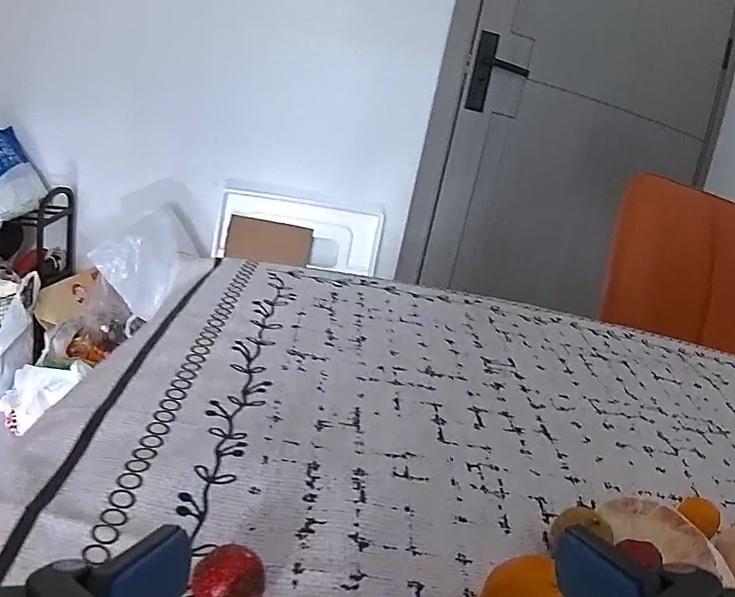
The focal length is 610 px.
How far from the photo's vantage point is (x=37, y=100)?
1622 millimetres

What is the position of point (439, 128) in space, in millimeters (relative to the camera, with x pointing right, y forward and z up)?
(201, 1678, 488)

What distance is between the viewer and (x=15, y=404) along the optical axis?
128.7 cm

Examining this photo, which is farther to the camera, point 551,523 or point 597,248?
point 597,248

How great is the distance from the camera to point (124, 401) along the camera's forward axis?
28.9 centimetres

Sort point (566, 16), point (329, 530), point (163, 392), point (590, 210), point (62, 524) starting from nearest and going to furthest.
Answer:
point (62, 524), point (329, 530), point (163, 392), point (566, 16), point (590, 210)

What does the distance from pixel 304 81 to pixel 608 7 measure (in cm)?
91.4

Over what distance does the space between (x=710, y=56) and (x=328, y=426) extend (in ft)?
6.183

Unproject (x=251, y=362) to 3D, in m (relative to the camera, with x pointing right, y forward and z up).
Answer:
(-0.069, 0.358, -0.037)

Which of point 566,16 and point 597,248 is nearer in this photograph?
point 566,16

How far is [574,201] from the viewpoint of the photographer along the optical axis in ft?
5.735

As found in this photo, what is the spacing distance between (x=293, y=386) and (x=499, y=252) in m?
1.531

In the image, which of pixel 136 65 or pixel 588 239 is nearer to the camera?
pixel 136 65

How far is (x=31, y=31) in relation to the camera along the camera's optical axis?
1.545m

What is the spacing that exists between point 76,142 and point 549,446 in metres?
1.777

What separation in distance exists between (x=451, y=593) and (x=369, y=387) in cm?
15.8

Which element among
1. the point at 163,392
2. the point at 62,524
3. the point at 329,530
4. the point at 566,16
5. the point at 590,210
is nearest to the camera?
the point at 62,524

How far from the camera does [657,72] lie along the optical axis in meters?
1.611

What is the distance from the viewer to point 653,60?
1.601 m

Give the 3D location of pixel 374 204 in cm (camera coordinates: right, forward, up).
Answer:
(2.0, 176.8, 27.8)

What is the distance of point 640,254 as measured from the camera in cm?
75.3

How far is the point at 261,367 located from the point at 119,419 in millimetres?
101

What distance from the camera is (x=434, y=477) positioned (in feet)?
0.893
